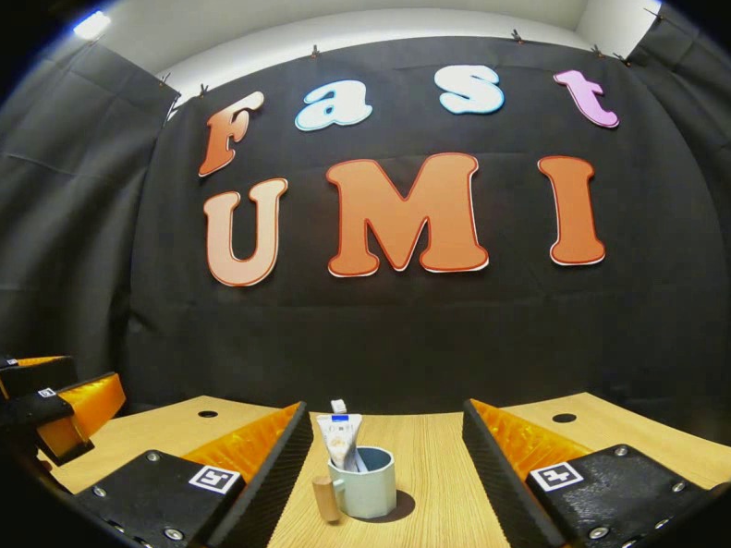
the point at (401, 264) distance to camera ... 26 in.
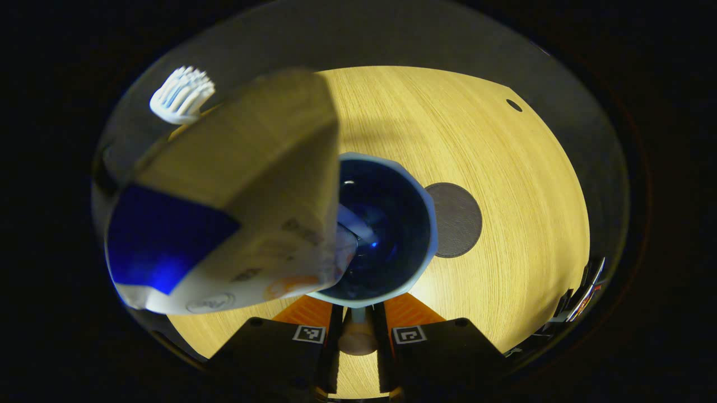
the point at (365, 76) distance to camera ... 12 in.
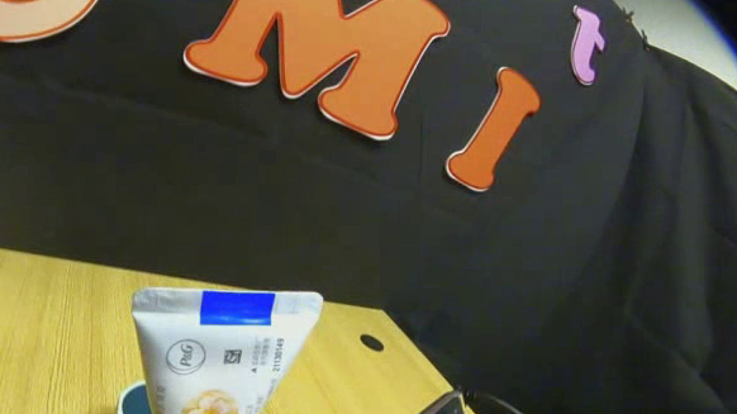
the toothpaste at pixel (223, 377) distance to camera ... 3 in.
